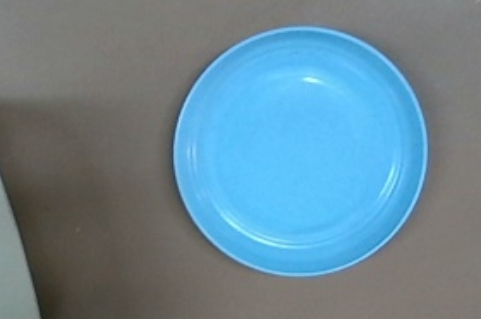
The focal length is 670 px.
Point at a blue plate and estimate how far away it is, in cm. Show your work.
Pixel: (299, 148)
Opposite edges: (174, 151), (426, 151)
Span in pixels = 426 - 174 = 252 px
Physical span ≈ 19.8 cm
Distance = focal length × physical span / span in pixels = 670 × 19.8 / 252 = 52.6 cm
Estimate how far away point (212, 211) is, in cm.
54.0
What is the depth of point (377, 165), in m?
0.54
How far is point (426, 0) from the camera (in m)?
0.52
